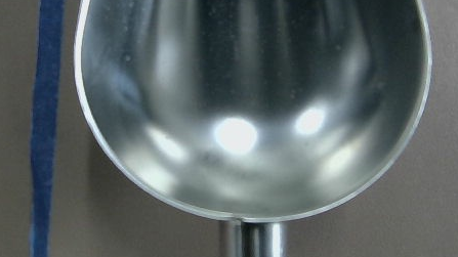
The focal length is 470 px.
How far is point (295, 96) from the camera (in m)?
0.144
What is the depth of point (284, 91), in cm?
14.5
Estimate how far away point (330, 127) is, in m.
0.139
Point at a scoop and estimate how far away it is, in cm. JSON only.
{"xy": [252, 58], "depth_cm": 15.0}
